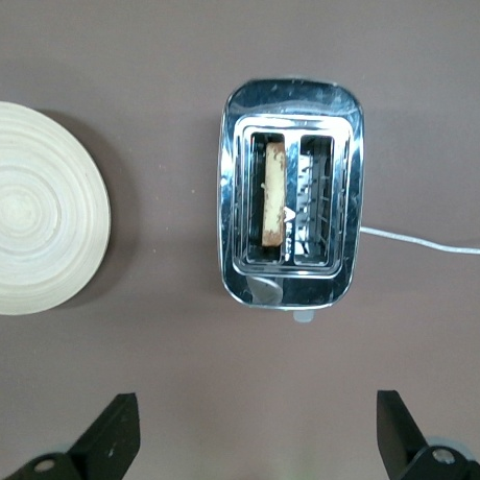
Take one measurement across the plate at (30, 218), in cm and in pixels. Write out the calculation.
True span ≈ 28.9 cm
Opposite edges: (29, 109), (29, 312)
Apparent span = 312 − 109 = 203 px
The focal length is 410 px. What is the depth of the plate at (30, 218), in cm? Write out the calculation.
Distance = focal length × true span / apparent span = 410 × 28.9 / 203 = 58.4 cm
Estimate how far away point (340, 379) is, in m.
0.662
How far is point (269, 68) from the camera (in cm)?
57.6
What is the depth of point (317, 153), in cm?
51.7
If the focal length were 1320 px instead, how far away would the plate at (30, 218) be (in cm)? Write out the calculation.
Distance = focal length × true span / apparent span = 1320 × 28.9 / 203 = 187.9 cm
